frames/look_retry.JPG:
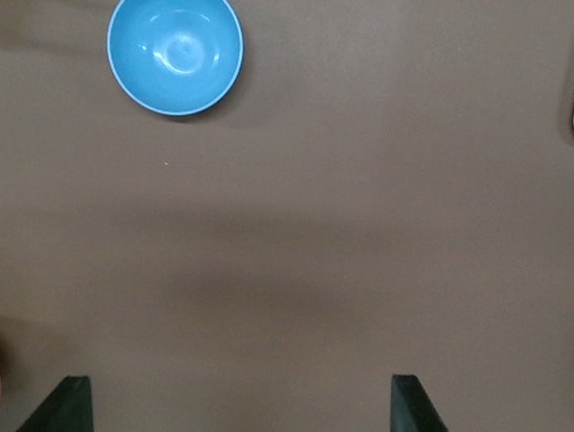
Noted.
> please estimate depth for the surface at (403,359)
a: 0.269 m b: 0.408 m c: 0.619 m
c
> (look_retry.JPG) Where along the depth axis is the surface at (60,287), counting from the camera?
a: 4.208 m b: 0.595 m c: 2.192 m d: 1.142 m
b
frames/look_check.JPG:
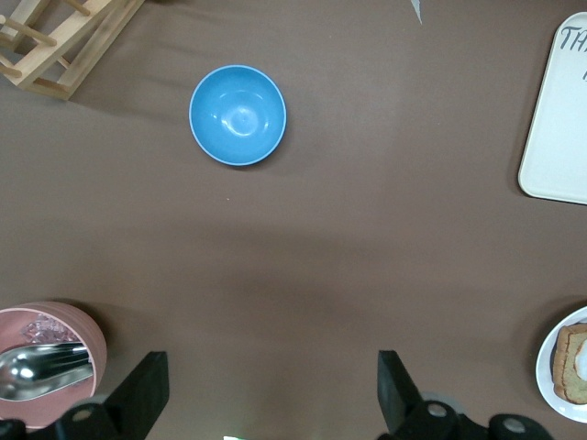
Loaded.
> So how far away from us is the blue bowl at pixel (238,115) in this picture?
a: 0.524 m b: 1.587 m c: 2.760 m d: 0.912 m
a
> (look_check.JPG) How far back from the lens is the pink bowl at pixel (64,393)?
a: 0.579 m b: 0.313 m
a
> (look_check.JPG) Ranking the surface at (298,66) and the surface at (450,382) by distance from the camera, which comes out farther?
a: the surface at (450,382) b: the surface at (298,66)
a
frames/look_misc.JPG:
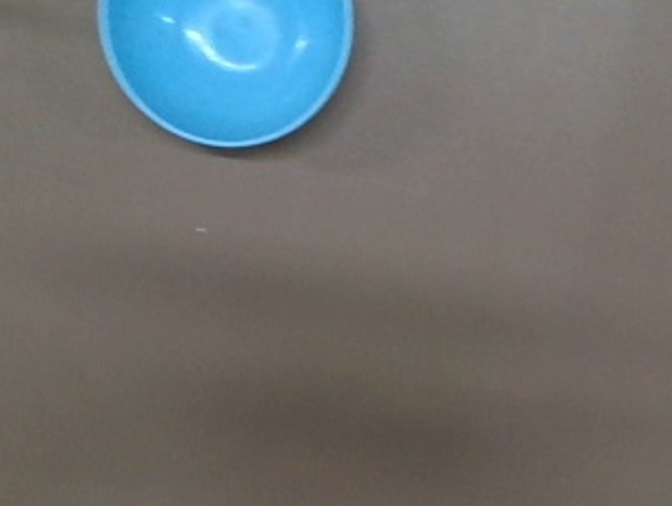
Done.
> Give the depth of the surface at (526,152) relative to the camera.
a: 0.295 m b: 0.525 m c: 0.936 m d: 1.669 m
b
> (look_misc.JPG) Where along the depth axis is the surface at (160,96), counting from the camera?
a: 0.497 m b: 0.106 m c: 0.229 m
a
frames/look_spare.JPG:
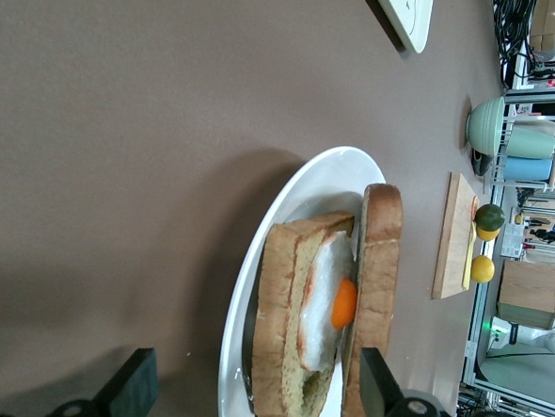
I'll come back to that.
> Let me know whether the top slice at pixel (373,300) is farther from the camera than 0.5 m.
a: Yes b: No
b
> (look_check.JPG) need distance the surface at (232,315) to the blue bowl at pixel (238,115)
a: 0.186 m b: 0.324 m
b
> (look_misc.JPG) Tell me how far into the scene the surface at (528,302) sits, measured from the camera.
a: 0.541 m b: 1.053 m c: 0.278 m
a
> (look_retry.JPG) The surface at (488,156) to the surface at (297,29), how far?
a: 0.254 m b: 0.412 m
a
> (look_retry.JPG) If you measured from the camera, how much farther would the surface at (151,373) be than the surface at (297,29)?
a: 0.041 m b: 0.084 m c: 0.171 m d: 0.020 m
b
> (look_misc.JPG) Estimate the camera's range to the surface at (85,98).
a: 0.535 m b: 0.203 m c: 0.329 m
a
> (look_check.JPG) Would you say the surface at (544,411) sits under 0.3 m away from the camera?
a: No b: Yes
a
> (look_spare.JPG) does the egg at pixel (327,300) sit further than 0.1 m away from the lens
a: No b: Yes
b
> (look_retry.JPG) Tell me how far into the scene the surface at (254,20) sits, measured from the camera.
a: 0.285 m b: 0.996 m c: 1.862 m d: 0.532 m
d
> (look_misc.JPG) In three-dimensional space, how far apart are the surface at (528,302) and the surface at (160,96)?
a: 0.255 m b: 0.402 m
a
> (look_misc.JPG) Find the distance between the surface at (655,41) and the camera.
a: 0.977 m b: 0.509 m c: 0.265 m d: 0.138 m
b
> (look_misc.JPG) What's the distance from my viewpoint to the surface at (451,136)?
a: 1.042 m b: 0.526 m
b
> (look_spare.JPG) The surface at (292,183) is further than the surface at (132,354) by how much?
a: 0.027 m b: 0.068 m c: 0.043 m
a
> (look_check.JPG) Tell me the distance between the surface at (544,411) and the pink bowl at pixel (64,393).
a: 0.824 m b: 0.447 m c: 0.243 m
a
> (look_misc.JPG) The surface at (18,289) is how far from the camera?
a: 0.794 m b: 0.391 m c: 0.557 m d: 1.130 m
c
